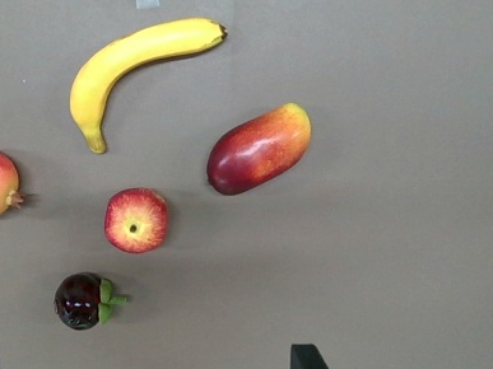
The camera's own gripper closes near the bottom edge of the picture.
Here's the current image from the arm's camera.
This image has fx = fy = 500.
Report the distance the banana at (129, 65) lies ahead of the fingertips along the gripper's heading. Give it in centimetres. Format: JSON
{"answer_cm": 35.7}
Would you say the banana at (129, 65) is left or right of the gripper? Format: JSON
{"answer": "left"}
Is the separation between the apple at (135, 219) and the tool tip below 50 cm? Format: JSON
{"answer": true}
